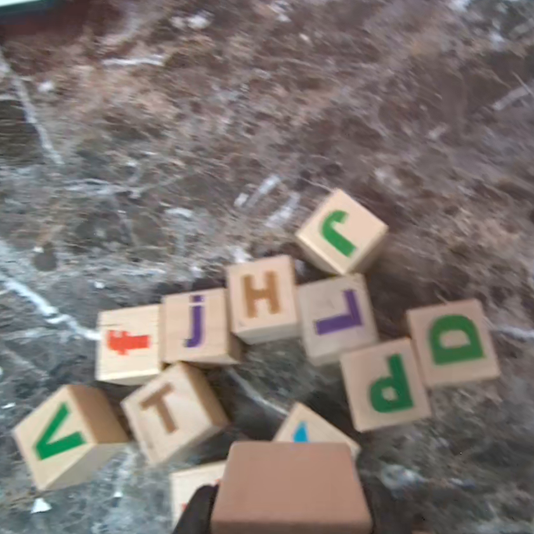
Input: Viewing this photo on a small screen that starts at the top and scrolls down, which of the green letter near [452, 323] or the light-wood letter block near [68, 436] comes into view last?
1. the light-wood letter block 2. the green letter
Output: 1
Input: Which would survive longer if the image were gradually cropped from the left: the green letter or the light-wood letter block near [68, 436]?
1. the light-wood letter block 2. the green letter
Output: 2
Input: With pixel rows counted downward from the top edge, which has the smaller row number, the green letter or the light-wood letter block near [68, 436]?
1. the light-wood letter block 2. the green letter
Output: 2
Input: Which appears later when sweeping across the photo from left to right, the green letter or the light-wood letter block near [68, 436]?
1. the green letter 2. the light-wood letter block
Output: 1
